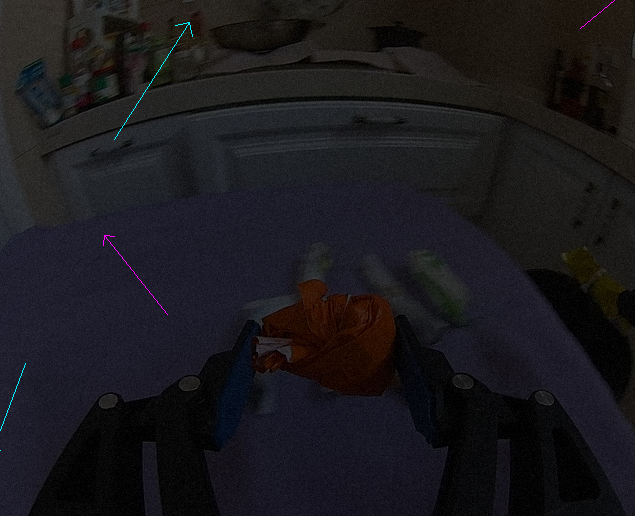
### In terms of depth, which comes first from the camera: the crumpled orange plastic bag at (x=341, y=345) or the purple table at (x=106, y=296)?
the crumpled orange plastic bag

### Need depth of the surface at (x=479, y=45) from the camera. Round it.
~0.71 m

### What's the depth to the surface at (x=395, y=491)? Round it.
~0.13 m

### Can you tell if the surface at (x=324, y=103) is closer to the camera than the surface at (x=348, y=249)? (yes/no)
no

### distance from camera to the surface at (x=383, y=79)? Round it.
~0.53 m

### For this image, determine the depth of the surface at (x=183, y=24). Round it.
~0.56 m

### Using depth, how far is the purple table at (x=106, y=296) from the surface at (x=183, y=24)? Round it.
~0.77 m

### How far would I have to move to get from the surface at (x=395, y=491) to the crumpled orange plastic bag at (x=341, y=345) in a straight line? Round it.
~0.12 m

